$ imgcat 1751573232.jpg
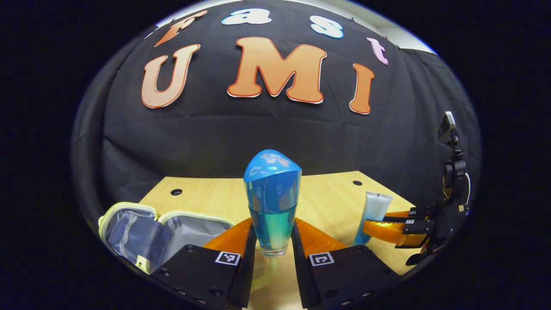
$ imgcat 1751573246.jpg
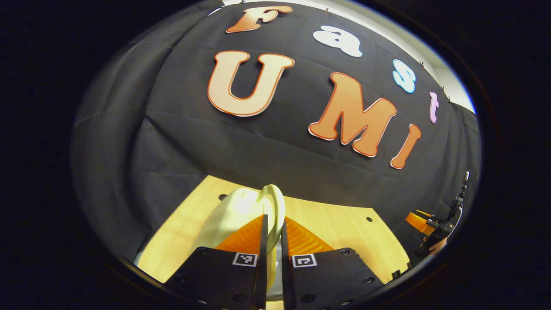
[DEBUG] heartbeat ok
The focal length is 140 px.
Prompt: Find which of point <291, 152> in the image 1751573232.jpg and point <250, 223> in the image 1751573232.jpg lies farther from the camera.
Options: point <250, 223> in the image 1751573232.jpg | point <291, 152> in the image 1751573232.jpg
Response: point <291, 152> in the image 1751573232.jpg

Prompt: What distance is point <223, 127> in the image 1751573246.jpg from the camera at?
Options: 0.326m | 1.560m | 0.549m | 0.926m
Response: 0.549m

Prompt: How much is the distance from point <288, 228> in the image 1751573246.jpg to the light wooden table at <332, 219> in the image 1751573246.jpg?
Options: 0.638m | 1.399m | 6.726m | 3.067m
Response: 0.638m

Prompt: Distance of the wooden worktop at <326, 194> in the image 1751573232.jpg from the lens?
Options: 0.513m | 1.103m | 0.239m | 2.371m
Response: 0.513m

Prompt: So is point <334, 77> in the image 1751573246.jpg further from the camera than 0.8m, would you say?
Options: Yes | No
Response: No

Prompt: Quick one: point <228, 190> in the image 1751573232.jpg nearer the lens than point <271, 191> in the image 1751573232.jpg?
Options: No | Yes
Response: No

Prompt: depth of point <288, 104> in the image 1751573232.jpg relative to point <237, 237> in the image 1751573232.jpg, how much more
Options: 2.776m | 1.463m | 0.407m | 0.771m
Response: 0.407m

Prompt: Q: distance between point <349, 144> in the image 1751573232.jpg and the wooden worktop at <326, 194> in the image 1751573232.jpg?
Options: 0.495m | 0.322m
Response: 0.322m

